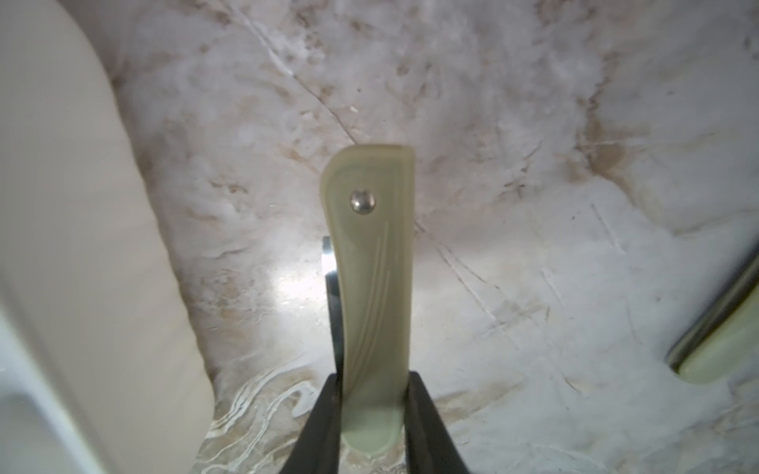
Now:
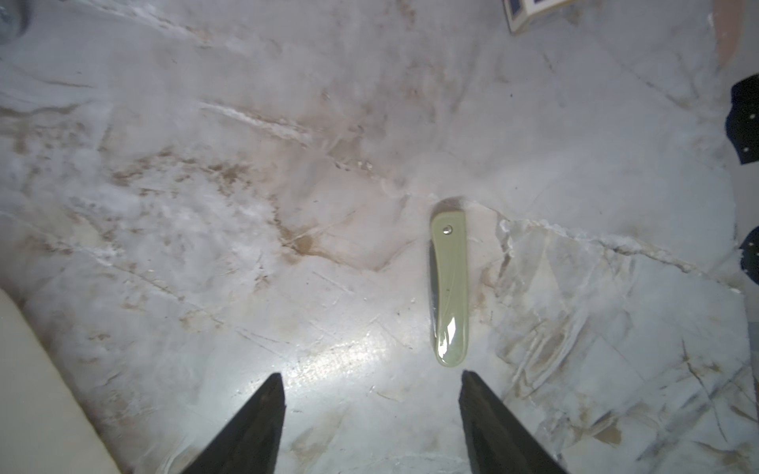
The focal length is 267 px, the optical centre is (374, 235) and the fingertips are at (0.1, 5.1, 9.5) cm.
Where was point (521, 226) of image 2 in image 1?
out of view
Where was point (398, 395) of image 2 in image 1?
[587, 388]
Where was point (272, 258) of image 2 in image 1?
[548, 162]
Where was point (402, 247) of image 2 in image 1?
[731, 215]
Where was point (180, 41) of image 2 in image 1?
out of view
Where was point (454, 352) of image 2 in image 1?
[712, 371]
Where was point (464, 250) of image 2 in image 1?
out of view
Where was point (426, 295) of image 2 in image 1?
[709, 293]
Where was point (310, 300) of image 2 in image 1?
[561, 241]
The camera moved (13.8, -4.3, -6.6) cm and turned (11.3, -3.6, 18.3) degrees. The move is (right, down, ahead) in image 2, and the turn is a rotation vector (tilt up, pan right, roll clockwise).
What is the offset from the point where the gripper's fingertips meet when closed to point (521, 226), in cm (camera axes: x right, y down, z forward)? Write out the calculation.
Same point in image 1: out of view, so can't triangulate
Depth by eye ≈ 17.4 cm
Right of the camera = (x − centre x) × depth ÷ focal length = (521 − 374) × 17.4 ÷ 267 = 9.6 cm
Down from the camera = (y − centre y) × depth ÷ focal length = (226 − 235) × 17.4 ÷ 267 = -0.6 cm
From the fingertips = (right, down, depth) − fingertips = (9.6, -0.6, 17.4) − (0.1, 5.1, 9.5) = (9.5, -5.7, 7.9) cm
Would the fingertips close on that exact spot? no
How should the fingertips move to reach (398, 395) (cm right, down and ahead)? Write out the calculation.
Same point in image 1: (587, 388)
Lens distortion: small
With the camera's turn undone = (587, 388) rotated by (-11.3, 3.6, -18.3) degrees = (700, 382)
Disparity in x = 700 − 398 = 302 px
Pixels from centre = 700 − 374 = 326 px
Depth = (focal length × move right − pixels from centre × move ahead) ÷ disparity = (267 × 13.8 − 326 × (-6.6)) ÷ 302 = (3684.6 − (-2151.6)) ÷ 302 = 5836.2 ÷ 302 = 19.3 cm
Right of the camera ≈ 1.7 cm
Down from the camera ≈ 10.8 cm
From the fingertips = (right, down, depth) − fingertips = (1.7, 10.8, 19.3) − (0.1, 5.1, 9.5) = (1.6, 5.7, 9.8) cm
Would the fingertips close on that exact spot? no
